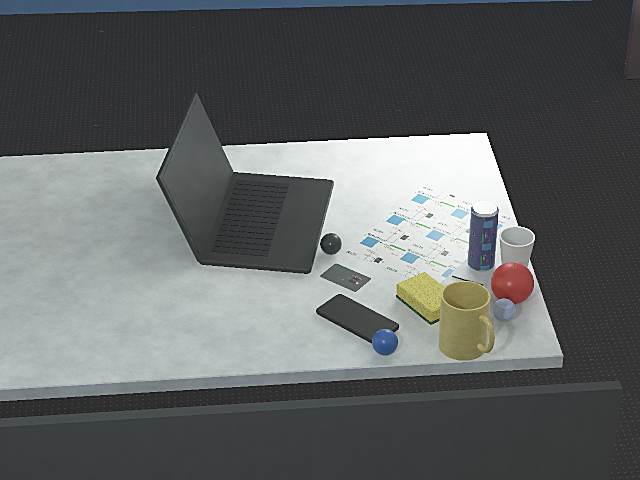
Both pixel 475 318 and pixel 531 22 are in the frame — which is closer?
pixel 475 318

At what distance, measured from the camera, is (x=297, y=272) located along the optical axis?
295.7 cm

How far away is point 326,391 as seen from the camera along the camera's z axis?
149.70 inches

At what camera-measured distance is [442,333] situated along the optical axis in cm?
273.7

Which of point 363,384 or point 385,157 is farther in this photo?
point 363,384

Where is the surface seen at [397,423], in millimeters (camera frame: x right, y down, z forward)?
(122, 288, 2401)

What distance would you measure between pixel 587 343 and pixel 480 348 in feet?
4.259

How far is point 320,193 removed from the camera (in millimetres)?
3169

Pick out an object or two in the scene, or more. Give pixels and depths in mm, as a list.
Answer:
- ball (385, 342): 2724 mm
- laptop (239, 204): 3135 mm

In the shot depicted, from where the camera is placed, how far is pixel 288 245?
301.6cm

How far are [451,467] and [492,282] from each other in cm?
49.9

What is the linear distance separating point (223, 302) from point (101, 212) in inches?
15.94

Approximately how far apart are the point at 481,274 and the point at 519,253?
0.093 metres

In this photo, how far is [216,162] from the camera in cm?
316.0

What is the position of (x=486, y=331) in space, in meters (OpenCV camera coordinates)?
(0.298, 0.164, 2.734)

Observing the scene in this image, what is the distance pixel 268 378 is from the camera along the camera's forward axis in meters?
2.723

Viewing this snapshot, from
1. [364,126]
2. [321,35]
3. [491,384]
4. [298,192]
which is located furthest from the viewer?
[321,35]

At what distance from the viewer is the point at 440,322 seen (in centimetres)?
273.8
